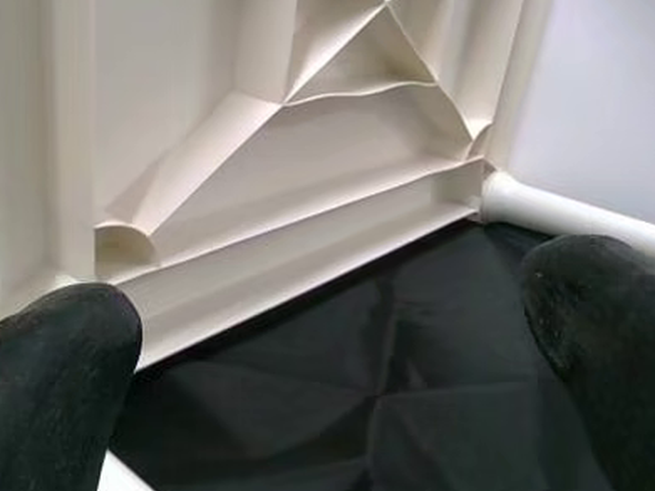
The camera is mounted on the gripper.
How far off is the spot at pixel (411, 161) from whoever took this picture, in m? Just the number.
0.495
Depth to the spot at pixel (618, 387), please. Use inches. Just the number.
3.2
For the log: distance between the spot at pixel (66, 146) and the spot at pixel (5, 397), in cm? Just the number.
20.7
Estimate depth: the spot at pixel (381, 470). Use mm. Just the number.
288
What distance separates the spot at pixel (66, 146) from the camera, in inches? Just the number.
10.0
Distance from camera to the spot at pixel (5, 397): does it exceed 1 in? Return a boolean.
true
